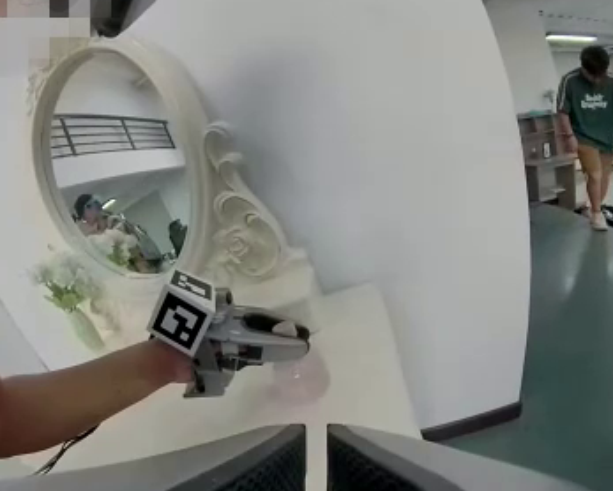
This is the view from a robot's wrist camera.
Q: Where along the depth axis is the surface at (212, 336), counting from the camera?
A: 0.293 m
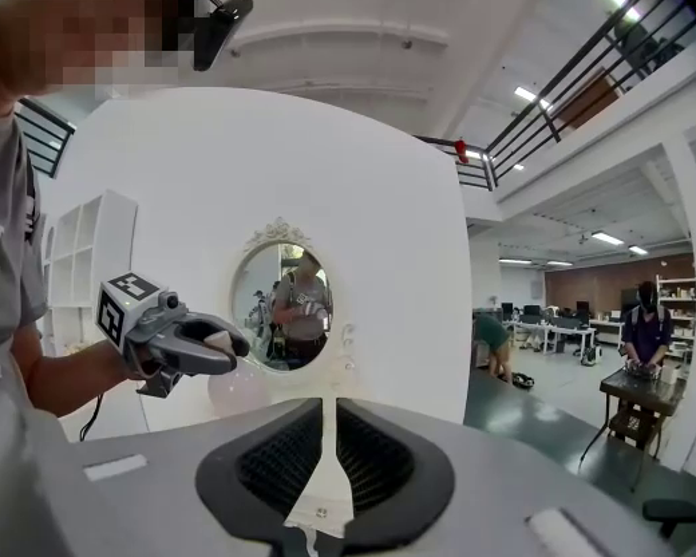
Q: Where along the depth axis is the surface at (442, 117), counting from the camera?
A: 3.511 m
